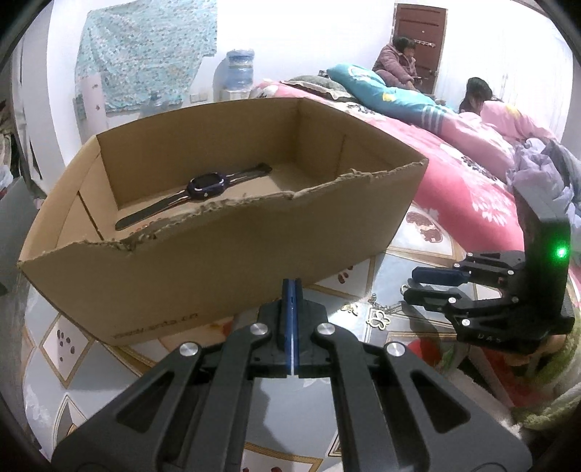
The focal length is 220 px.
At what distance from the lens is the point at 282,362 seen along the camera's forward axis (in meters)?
0.068

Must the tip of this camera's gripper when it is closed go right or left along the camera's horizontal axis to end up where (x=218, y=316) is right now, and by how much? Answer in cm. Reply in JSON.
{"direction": "left", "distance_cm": 5.6}

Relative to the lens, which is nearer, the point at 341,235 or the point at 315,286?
the point at 341,235

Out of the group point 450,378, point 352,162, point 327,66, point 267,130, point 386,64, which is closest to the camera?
point 450,378

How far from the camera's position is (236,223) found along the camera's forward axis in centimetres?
10.1

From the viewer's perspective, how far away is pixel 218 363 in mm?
60

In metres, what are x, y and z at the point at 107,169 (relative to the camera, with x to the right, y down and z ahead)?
(-0.242, -0.081, 0.210)

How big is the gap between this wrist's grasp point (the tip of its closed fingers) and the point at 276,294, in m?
0.049

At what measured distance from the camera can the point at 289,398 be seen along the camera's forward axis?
0.123 meters

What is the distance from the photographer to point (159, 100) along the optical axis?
150.2 centimetres

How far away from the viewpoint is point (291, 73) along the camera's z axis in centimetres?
194.2

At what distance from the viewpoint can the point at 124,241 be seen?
0.249ft

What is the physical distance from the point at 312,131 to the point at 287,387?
300 millimetres

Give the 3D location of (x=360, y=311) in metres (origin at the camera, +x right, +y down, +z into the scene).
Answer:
(0.059, 0.068, 0.178)

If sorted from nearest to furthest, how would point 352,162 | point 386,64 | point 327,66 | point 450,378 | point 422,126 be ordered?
point 450,378, point 352,162, point 422,126, point 386,64, point 327,66

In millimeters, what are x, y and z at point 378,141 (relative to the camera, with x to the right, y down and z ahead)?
(87, -91, 201)

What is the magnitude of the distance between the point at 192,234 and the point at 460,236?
1.278 feet

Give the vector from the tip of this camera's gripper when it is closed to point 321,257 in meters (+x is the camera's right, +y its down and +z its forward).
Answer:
(0.023, -0.015, 0.037)

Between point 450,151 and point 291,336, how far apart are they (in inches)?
25.81

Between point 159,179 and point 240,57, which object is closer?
point 159,179

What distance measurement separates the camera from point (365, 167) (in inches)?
8.99

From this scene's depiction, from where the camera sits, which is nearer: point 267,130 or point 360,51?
point 267,130

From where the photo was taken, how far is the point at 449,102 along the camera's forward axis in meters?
1.920

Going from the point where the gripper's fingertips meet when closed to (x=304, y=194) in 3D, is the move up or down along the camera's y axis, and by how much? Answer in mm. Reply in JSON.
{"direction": "up", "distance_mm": 54}

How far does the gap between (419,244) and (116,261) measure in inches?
11.38

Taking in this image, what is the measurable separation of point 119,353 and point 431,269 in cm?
29.2

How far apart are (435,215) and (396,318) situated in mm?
257
